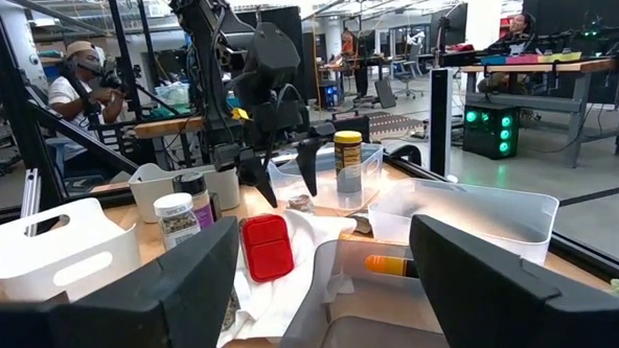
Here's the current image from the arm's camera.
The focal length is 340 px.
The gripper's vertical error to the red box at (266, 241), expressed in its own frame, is fourteen centimetres down.
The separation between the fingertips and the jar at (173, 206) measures thirty-two centimetres.
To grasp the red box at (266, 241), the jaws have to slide left.
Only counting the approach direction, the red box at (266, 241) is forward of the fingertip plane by twenty-two centimetres.
